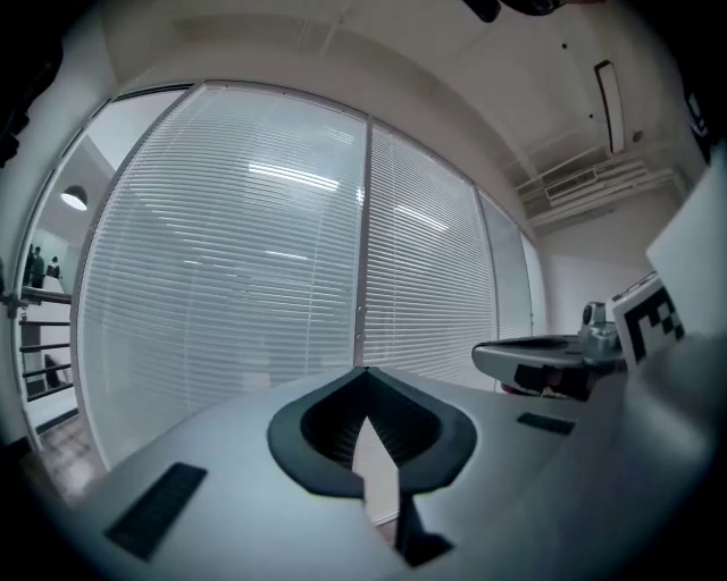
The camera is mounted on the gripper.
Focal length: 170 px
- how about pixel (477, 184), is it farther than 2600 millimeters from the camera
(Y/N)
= N.
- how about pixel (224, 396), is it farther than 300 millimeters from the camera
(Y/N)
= Y.
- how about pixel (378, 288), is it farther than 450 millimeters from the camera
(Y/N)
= Y.
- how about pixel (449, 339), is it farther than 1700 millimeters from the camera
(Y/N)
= N.
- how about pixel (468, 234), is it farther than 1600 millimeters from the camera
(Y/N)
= N.
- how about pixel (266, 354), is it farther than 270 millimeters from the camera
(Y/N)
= Y.
